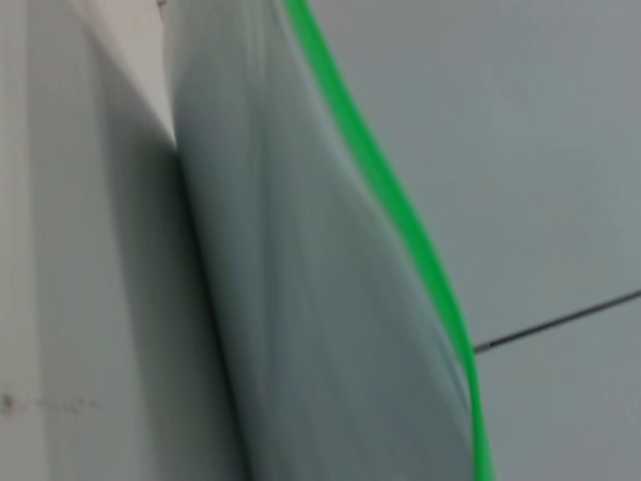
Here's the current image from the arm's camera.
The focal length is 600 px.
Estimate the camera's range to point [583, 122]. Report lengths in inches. 17.4in.
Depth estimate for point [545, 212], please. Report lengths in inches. 16.6in.
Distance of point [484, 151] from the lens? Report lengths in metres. 0.432m.
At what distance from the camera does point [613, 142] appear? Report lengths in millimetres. 439mm.
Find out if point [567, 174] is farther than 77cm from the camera Nope.
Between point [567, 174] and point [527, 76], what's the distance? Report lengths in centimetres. 8.0cm.
